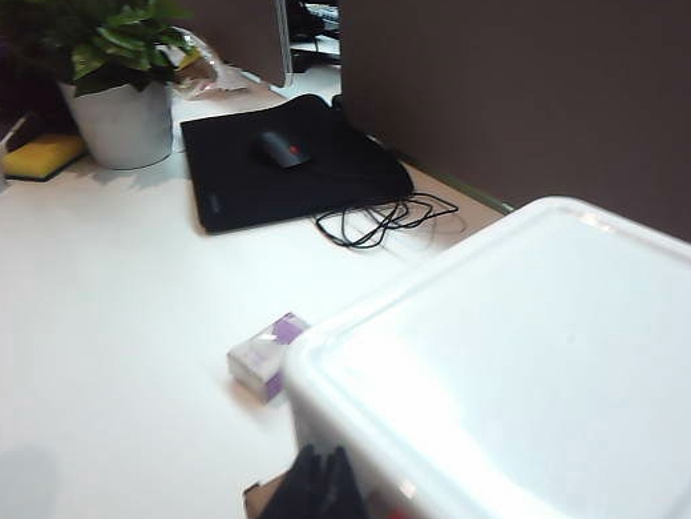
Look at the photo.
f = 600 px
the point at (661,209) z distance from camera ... 570 mm
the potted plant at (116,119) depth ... 887 mm
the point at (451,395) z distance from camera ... 191 mm
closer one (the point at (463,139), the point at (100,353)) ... the point at (100,353)
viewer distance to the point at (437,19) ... 736 mm
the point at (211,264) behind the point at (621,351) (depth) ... 513 mm
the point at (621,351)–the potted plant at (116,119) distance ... 838 mm
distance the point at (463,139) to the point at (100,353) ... 492 mm
